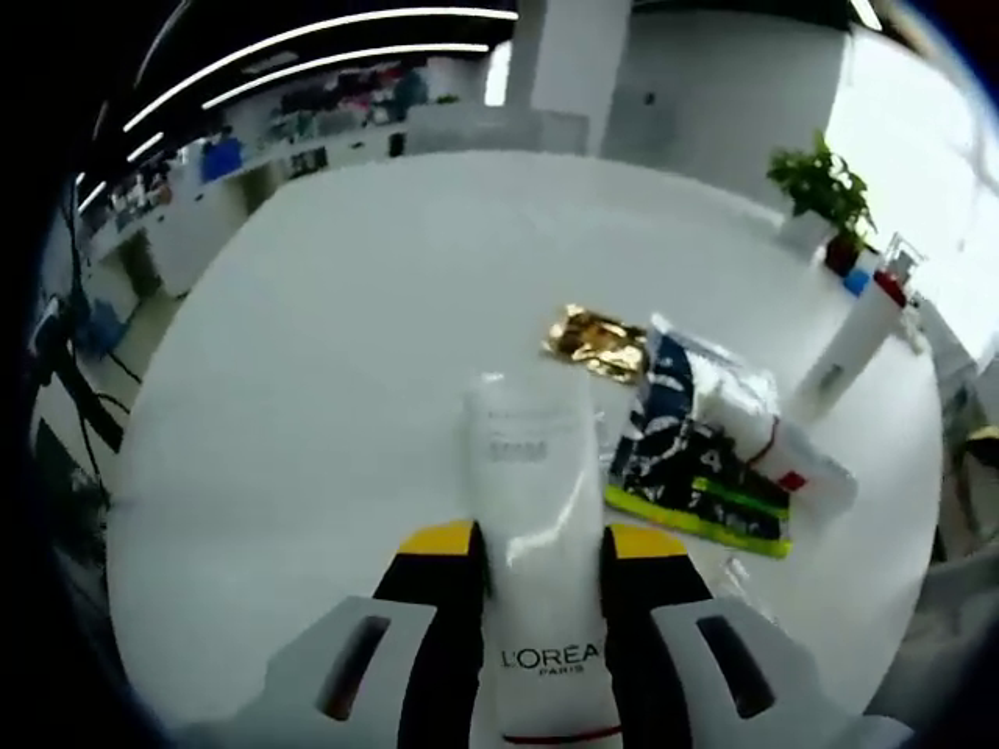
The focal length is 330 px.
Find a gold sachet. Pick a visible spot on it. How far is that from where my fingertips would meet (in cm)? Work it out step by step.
Where the fingertips would meet: pixel (525, 511), depth ≈ 12.4 cm
Gold sachet: pixel (590, 339), depth ≈ 22.3 cm
Ahead = object depth - fingertip depth = 22.3 - 12.4 = 9.9 cm
Right of the fingertips ≈ 4.3 cm
Down from the fingertips ≈ -8.1 cm
Distance = sqrt(ahead^2 + right^2 + down^2) = sqrt(9.9^2 + 4.3^2 + (-8.1)^2) = 13.5 cm
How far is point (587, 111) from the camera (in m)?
1.94
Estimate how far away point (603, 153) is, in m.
2.31
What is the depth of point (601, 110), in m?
1.96
